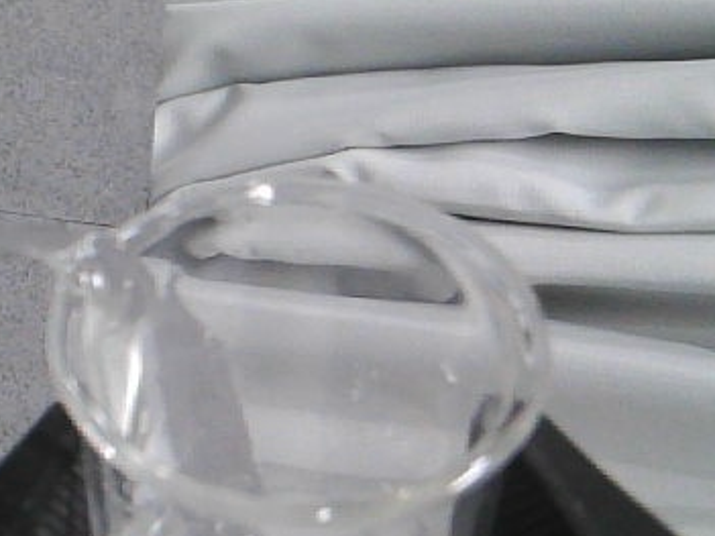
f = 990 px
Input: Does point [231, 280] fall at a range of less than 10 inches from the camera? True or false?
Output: True
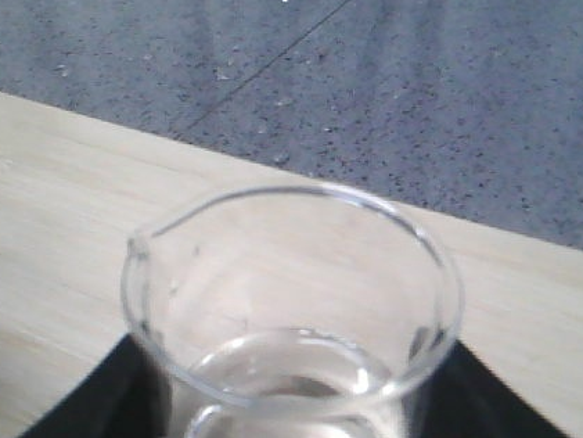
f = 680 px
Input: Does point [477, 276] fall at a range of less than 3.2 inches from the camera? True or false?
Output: False
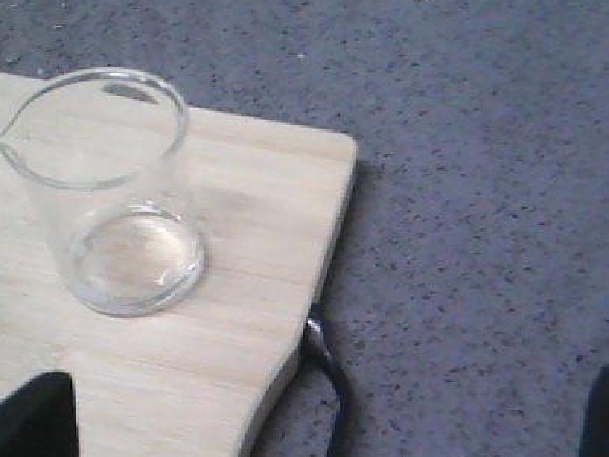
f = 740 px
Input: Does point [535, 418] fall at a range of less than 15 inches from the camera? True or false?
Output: True
